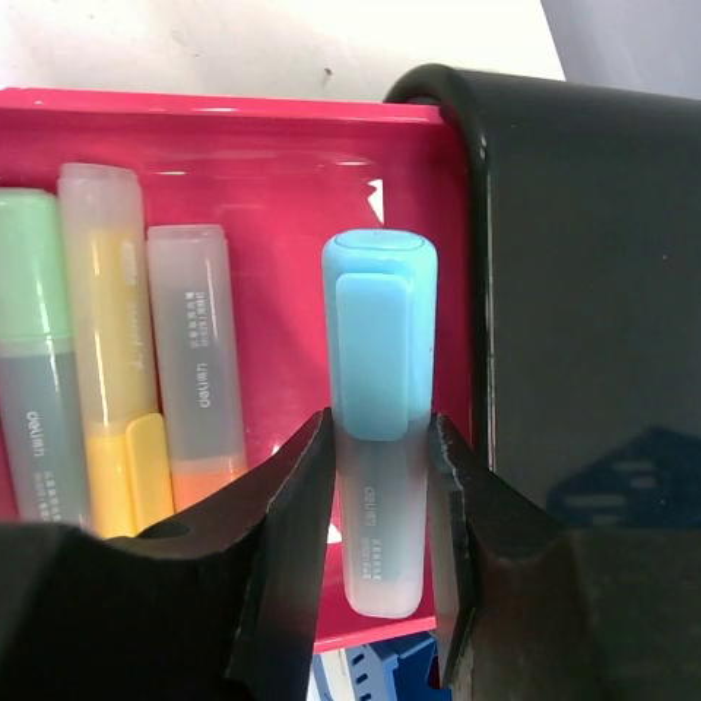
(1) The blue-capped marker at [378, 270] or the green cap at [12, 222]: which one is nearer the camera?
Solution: the blue-capped marker
